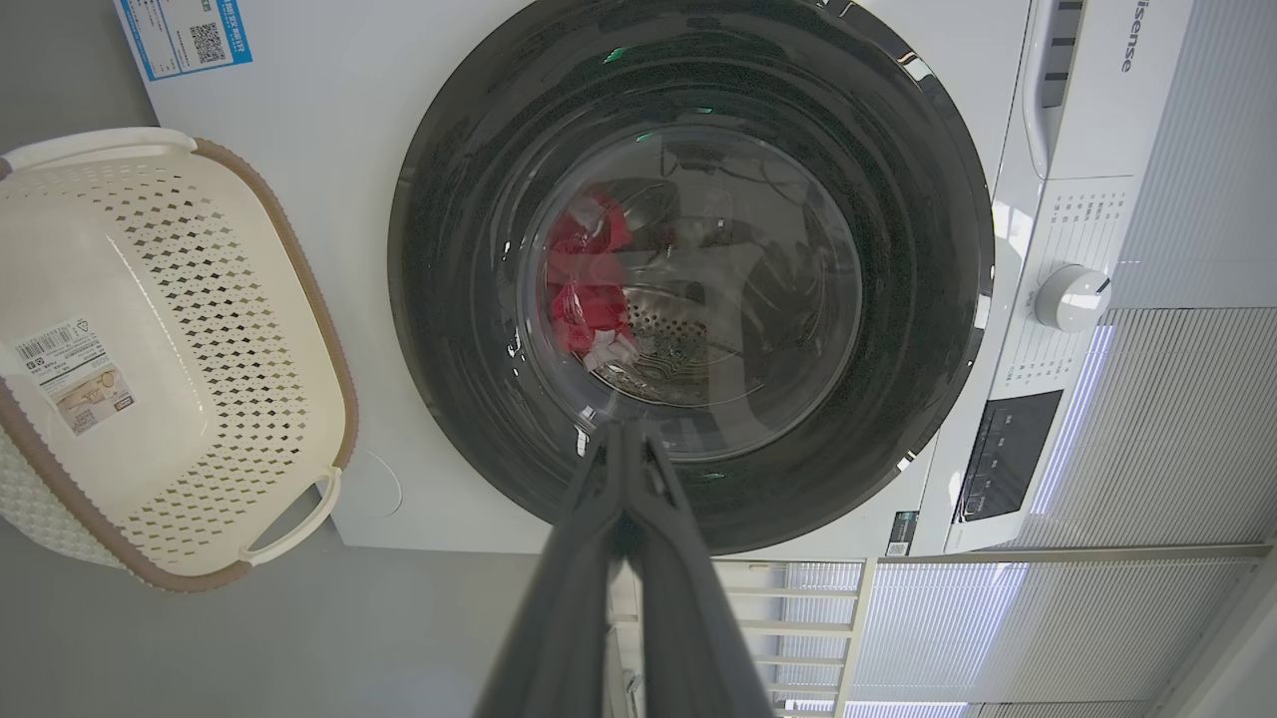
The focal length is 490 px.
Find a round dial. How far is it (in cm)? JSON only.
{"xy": [1070, 305], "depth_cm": 35.6}
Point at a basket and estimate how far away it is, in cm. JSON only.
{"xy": [180, 392], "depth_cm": 40.9}
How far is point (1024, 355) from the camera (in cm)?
38.7
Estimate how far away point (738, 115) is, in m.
0.341
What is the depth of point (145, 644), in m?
0.367
